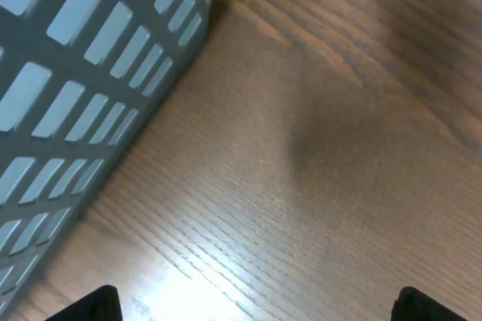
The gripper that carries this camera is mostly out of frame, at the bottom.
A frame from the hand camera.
In this image, the grey basket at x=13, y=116 sits on the gripper's left.
Along the gripper's pointing direction, the grey basket lies ahead of the fingertips by 4.8cm.
